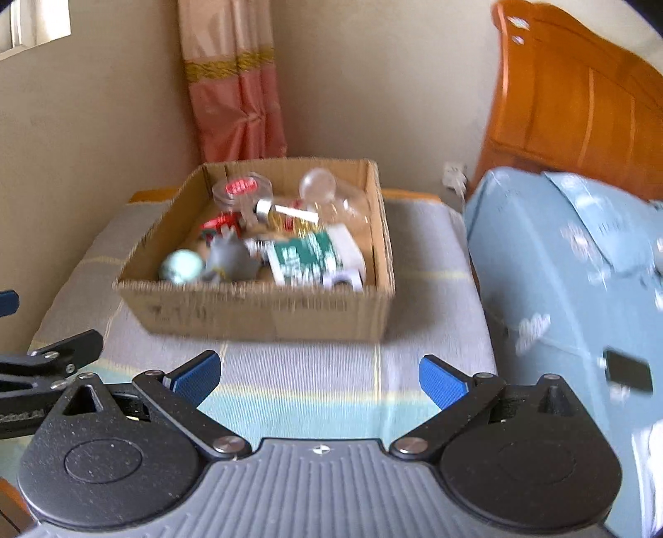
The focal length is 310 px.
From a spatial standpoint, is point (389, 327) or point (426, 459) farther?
point (389, 327)

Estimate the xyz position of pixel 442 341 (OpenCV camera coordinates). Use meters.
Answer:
(0.120, 0.057, 0.287)

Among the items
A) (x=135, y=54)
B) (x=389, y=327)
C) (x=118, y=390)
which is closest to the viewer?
(x=118, y=390)

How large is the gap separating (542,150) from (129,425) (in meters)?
1.097

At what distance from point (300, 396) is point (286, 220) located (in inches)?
7.65

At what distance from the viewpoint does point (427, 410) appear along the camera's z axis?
24.0 centimetres

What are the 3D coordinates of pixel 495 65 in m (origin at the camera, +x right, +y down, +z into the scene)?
(0.574, -0.722, 0.702)

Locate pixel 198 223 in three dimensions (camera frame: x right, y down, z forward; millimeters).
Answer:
(-168, -83, 394)

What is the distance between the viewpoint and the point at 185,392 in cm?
9.5

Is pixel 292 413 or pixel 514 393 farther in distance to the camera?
pixel 292 413

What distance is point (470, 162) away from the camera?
3.280 feet

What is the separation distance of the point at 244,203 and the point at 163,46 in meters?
0.560

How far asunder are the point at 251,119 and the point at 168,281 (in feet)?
1.908

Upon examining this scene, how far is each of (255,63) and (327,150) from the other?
491 millimetres

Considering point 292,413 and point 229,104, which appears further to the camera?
point 229,104

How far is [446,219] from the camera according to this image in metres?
0.423

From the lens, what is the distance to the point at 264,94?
0.708 m

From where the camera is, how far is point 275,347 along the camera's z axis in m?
0.284

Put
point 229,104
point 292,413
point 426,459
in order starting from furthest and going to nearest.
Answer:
1. point 229,104
2. point 292,413
3. point 426,459

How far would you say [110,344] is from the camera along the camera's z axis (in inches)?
10.98

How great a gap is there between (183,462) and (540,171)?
1.114m

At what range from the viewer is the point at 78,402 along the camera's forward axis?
2.54 inches

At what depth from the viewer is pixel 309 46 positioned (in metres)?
0.770
